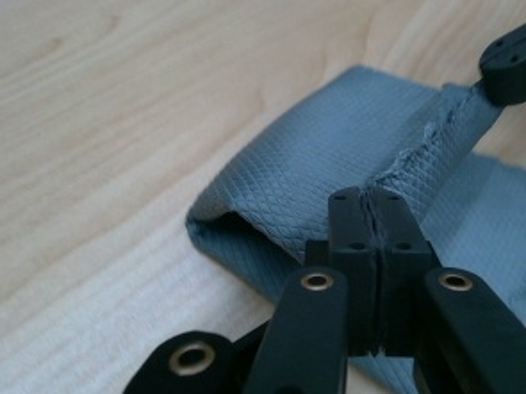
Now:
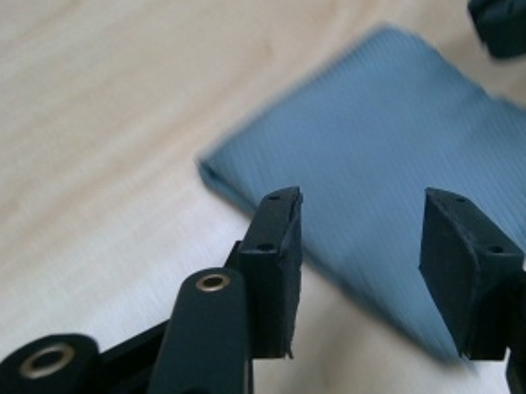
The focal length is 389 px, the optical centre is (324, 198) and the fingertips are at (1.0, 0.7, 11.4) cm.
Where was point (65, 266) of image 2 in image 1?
[38, 338]
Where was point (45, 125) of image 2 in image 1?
[21, 175]
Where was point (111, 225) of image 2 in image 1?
[91, 290]
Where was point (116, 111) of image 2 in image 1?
[101, 161]
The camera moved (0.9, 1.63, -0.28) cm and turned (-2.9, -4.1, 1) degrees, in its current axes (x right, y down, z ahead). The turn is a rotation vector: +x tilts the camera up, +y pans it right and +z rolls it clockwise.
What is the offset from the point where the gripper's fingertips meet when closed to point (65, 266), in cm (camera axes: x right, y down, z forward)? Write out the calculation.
Match in image 1: (38, 338)
Lens distortion: small
Corrected for the turn = (38, 338) rotated by (2.9, 4.1, -1) degrees = (85, 315)
Disparity in y = 315 - 266 = 49 px
Pixels from centre = 315 - 198 = 117 px
Depth = (focal length * move down - pixels from centre * move ahead) / disparity = (389 * 1.63 - 117 * (-0.28)) / 49 = (634.07 - (-32.76)) / 49 = 666.83 / 49 = 13.6 cm
Right of the camera = (x - centre x) * depth / focal length = (65 - 324) * 13.6 / 389 = -9.1 cm
Down from the camera = (y - centre y) * depth / focal length = (266 - 198) * 13.6 / 389 = 2.4 cm
From the fingertips = (right, down, depth) - fingertips = (-9.1, 2.4, 13.6) - (1.0, 0.7, 11.4) = (-10.1, 1.7, 2.2) cm
Between the fingers? no
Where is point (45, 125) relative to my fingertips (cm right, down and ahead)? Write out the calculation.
Match in image 1: (21, 175)
Lens distortion: small
Corrected for the turn = (21, 175) rotated by (2.9, 4.1, -1) degrees = (62, 162)
Disparity in y = 162 - 125 = 37 px
Pixels from centre = 162 - 198 = -36 px
Depth = (focal length * move down - pixels from centre * move ahead) / disparity = (389 * 1.63 - (-36) * (-0.28)) / 37 = (634.07 - 10.08) / 37 = 623.99 / 37 = 16.9 cm
Right of the camera: about -12.3 cm
Down from the camera: about -3.2 cm
From the fingertips = (right, down, depth) - fingertips = (-12.3, -3.2, 16.9) - (1.0, 0.7, 11.4) = (-13.3, -3.9, 5.5) cm
Between the fingers? no
